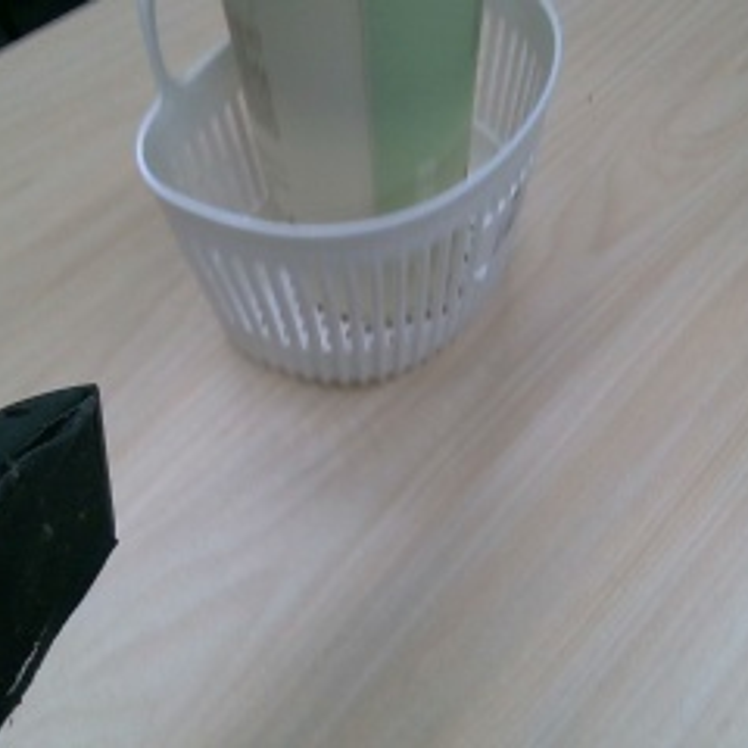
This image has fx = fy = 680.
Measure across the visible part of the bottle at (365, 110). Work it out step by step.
True span ~ 7.4 cm
Endpoints: (250, 110), (472, 110)
Span in the image = 472 - 250 = 222 px
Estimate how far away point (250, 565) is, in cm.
24.3
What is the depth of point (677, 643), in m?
0.224
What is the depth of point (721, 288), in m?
0.296
